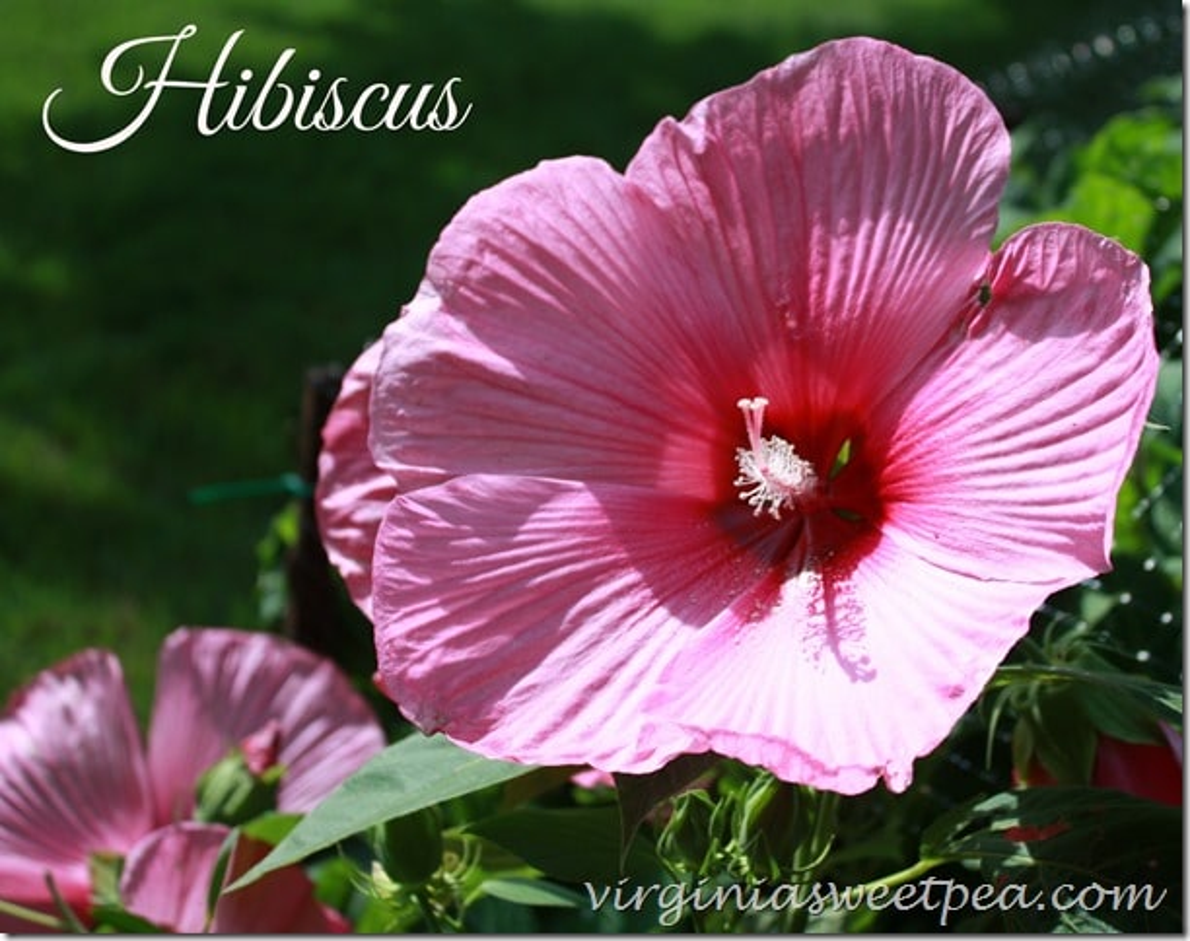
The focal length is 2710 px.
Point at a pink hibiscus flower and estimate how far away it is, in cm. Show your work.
Pixel: (747, 436)
Opposite edges: (380, 663), (1085, 232)
Size in pixels = sqrt((1085 - 380)**2 + (663 - 232)**2) = 826 px
Real size ~ 18.7 cm
Depth = focal length * real size / size in pixels = 2710 * 18.7 / 826 = 61.4 cm
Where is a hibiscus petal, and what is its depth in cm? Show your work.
Pixel: (566, 345)
Opposite edges: (387, 348), (776, 341)
Size in pixels = sqrt((776 - 387)**2 + (348 - 341)**2) = 389 px
Real size ~ 9.0 cm
Depth = focal length * real size / size in pixels = 2710 * 9.0 / 389 = 62.7 cm
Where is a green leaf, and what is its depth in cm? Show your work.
Pixel: (387, 794)
Opposite edges: (232, 887), (531, 766)
Size in pixels = sqrt((531 - 232)**2 + (887 - 766)**2) = 323 px
Real size ~ 7.6 cm
Depth = focal length * real size / size in pixels = 2710 * 7.6 / 323 = 63.8 cm
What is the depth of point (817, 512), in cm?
65.2
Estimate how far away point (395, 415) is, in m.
0.631
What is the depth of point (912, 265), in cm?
61.6
